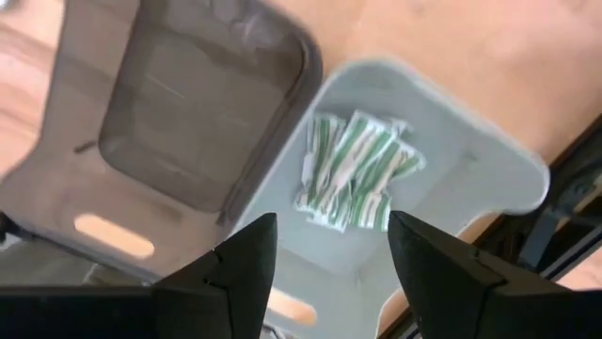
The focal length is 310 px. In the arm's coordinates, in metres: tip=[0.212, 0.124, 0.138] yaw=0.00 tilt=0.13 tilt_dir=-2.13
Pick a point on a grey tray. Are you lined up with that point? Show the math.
Grey tray: at (489, 169)
Going straight down, the gripper lands at: (328, 114)
Offset right in the image: about 0.113 m
Offset up in the image: about -0.028 m
Image right, in the arm's axes = (cos(yaw), sin(yaw)) = (cos(0.00), sin(0.00)) = (1.000, 0.000)
Image up, in the arm's axes = (-sin(yaw), cos(yaw)) = (0.000, 1.000)
Move = offset right * image right + offset up * image up = 0.113 * (1.000, 0.000) + (-0.028) * (0.000, 1.000) = (0.113, -0.028) m
New position = tip + move = (0.212, 0.124) + (0.113, -0.028) = (0.325, 0.096) m
Distance to move = sqrt(0.113^2 + (-0.028)^2) = 0.116 m
Lined up (within 0.02 m)? 0.116 >= 0.02, so no
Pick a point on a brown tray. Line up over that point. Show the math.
Brown tray: at (189, 123)
Going straight down, the gripper lands at: (328, 114)
Offset right in the image: about -0.111 m
Offset up in the image: about -0.010 m
Image right, in the arm's axes = (cos(yaw), sin(yaw)) = (cos(0.00), sin(0.00)) = (1.000, 0.000)
Image up, in the arm's axes = (-sin(yaw), cos(yaw)) = (0.000, 1.000)
Move = offset right * image right + offset up * image up = -0.111 * (1.000, 0.000) + (-0.010) * (0.000, 1.000) = (-0.111, -0.010) m
New position = tip + move = (0.212, 0.124) + (-0.111, -0.010) = (0.101, 0.114) m
Distance to move = sqrt((-0.111)^2 + (-0.010)^2) = 0.111 m
Lined up before the move (within 0.02 m)? 0.111 >= 0.02, so no
